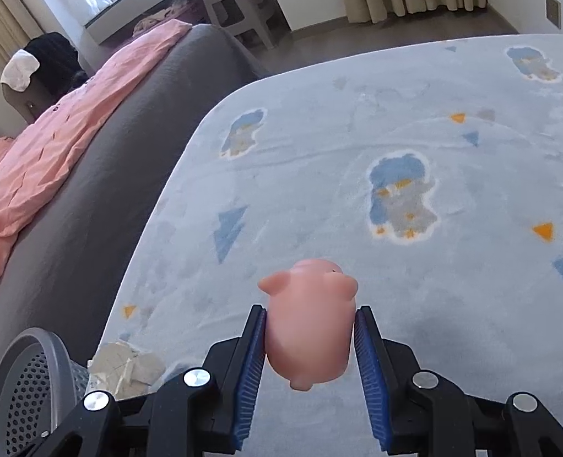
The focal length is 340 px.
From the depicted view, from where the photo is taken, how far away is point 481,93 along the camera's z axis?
0.869ft

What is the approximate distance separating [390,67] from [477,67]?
0.336 ft

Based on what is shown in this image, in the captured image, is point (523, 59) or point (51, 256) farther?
point (51, 256)

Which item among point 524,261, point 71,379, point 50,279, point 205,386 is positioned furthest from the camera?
point 50,279

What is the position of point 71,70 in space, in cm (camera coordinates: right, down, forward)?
(-123.7, -90.7, 153.1)

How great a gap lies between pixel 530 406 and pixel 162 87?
2.653ft

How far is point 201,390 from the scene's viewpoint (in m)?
0.073

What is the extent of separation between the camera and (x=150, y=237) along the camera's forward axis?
340 millimetres

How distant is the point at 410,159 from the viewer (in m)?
0.255

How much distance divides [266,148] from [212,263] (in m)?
0.136

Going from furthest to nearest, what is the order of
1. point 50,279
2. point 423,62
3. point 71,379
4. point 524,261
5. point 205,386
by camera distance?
point 50,279
point 423,62
point 71,379
point 524,261
point 205,386

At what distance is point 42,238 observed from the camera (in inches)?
18.27

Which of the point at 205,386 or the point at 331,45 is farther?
the point at 331,45

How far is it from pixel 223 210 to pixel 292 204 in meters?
0.071

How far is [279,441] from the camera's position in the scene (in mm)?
171

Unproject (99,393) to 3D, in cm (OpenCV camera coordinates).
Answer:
(-4.6, 4.1, 6.9)

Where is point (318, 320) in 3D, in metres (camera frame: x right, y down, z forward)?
(0.012, 0.031, 0.109)

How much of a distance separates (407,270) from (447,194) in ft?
0.220

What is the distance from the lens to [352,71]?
1.228 ft

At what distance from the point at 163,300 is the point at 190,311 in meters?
0.037

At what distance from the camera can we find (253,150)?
0.353 metres

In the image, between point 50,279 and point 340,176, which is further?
point 50,279

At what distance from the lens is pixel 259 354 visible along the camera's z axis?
0.344 feet
